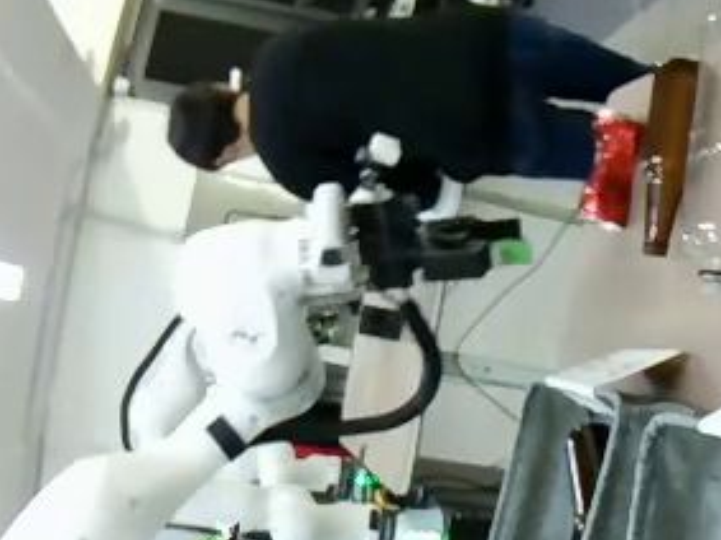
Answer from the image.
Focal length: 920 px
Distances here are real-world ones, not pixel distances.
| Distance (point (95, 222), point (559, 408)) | 4.93 metres |
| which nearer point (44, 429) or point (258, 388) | point (258, 388) |
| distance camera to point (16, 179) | 4.21 metres |
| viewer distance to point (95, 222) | 5.50 metres |
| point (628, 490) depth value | 0.70 metres |
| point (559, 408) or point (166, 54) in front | point (559, 408) |
